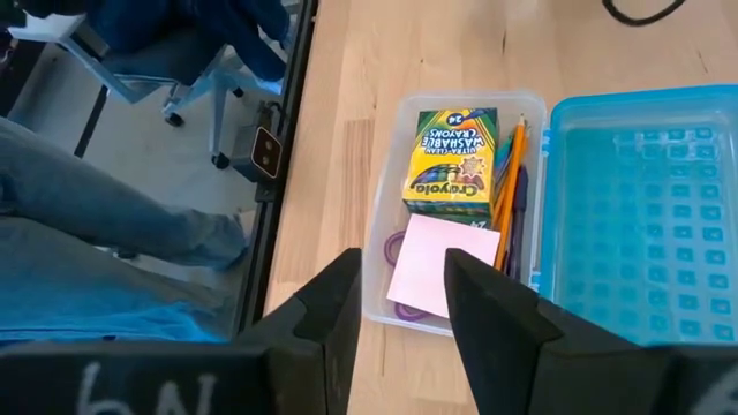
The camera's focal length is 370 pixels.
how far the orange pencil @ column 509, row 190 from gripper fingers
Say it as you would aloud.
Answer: twenty-four centimetres
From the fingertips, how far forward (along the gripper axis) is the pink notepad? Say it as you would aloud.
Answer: nineteen centimetres
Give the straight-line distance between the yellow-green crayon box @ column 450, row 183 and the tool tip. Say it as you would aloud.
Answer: twenty-one centimetres
